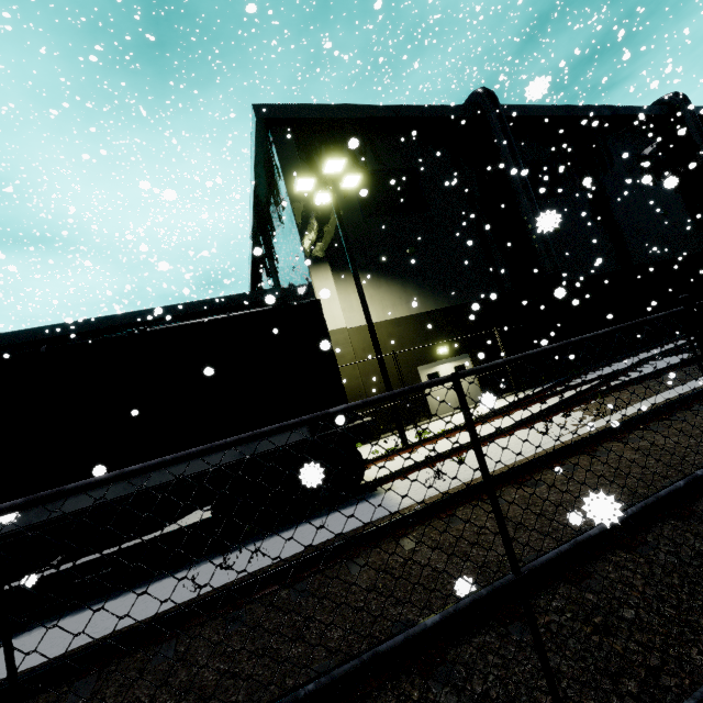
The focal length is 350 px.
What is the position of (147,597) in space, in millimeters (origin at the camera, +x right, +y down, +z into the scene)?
(-2991, 3604, 5160)

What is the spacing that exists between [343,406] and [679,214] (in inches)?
1342

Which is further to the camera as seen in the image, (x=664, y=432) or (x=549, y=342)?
(x=549, y=342)

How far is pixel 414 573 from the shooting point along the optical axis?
379 cm

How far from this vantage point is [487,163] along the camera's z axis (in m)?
20.4

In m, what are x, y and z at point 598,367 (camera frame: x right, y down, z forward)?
(10.89, 0.70, 15.52)

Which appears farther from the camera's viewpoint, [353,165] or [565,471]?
[353,165]

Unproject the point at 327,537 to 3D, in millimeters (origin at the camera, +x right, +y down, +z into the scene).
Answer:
(-379, 2988, 5641)

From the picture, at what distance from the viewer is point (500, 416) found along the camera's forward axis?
1112 centimetres

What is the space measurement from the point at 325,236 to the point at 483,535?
14803 millimetres

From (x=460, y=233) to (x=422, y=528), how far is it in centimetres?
1730

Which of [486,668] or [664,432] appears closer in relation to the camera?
[486,668]

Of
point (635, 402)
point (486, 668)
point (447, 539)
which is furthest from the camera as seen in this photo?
point (635, 402)

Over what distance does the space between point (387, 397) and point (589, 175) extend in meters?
28.5

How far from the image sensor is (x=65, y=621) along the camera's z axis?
5.02 metres

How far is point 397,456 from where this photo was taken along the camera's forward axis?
31.7 feet

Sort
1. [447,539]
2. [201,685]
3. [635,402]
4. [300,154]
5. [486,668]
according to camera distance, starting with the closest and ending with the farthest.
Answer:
[486,668] → [201,685] → [447,539] → [635,402] → [300,154]

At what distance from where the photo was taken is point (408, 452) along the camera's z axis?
9.81 m

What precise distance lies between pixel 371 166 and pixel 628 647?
19528 millimetres

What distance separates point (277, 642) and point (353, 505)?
3.35 m

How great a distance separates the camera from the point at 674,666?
1.95 meters

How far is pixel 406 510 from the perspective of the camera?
5.88m

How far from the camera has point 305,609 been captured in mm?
3715
